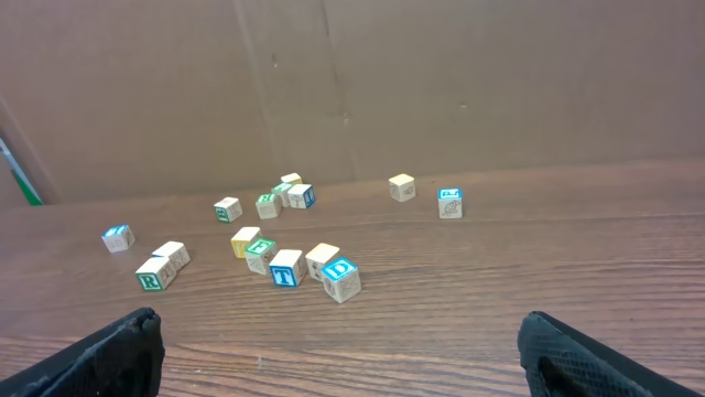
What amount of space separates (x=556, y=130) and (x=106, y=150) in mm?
902

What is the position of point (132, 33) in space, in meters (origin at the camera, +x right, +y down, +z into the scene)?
(-0.390, -0.294, 0.638)

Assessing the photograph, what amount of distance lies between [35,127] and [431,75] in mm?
910

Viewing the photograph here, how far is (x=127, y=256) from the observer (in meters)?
0.55

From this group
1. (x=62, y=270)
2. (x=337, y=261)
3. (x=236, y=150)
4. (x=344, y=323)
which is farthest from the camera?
(x=236, y=150)

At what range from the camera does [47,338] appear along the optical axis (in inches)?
15.89

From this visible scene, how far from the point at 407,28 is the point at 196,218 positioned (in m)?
0.47

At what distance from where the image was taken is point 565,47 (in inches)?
19.56

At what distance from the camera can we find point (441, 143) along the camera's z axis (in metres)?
0.60

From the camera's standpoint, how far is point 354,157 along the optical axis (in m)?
0.64

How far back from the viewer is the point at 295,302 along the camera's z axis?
0.39 metres

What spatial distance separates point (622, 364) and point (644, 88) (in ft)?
1.96

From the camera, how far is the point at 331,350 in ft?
1.05

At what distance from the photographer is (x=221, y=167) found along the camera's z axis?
724 mm

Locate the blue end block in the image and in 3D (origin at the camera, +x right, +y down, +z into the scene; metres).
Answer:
(343, 279), at (-0.006, 0.084, 0.364)

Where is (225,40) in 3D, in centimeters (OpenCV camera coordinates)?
(-20.8, -26.3, 59.7)

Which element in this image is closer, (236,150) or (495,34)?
(495,34)

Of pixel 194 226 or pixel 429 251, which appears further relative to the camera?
pixel 194 226
